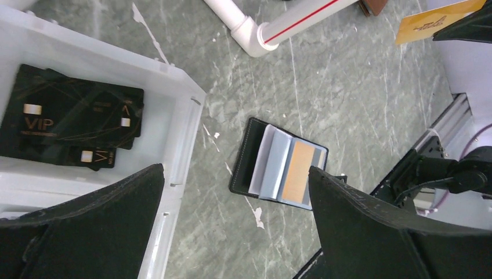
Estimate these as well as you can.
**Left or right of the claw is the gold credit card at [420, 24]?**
right

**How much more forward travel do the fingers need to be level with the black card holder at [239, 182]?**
roughly 8.8 centimeters

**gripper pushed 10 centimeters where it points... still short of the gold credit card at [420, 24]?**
yes

